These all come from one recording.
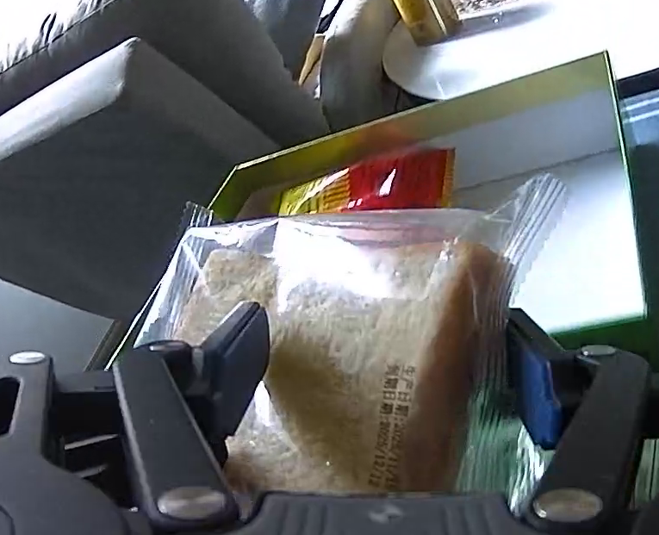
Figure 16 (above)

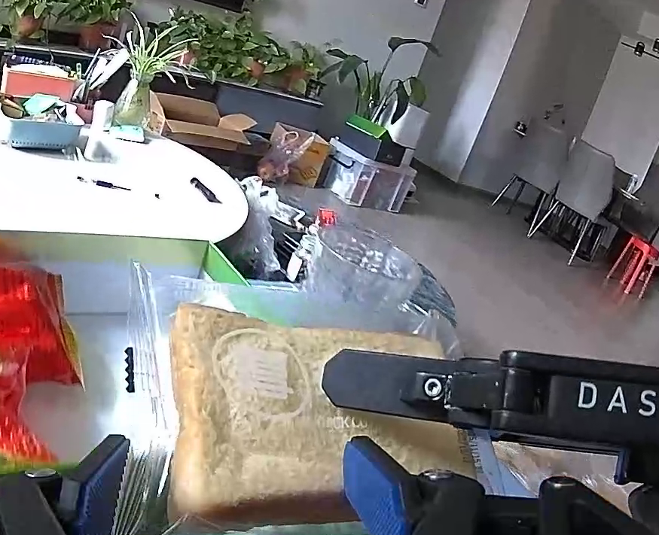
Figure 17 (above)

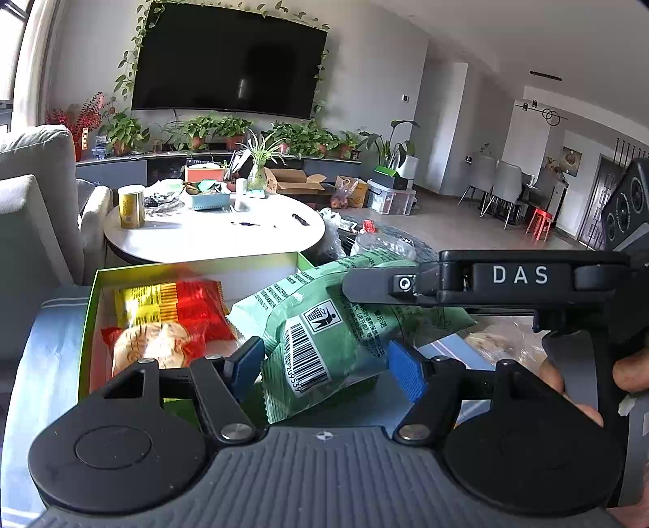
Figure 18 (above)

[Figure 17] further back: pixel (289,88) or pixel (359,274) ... pixel (289,88)
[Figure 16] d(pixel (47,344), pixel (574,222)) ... 125.2cm
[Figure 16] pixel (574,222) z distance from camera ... 33.3cm
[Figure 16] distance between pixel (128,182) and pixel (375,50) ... 48.9cm
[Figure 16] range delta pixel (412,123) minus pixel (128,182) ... -26.9cm
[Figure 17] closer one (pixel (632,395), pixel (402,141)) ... pixel (632,395)
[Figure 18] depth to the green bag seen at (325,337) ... 14.2cm
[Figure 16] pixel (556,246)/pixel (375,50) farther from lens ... pixel (375,50)
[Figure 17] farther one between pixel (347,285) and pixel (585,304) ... pixel (585,304)
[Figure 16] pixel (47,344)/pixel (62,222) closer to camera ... pixel (62,222)
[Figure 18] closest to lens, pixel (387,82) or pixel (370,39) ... pixel (370,39)
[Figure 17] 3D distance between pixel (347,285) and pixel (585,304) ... 338.2cm
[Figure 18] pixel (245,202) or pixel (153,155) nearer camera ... pixel (245,202)
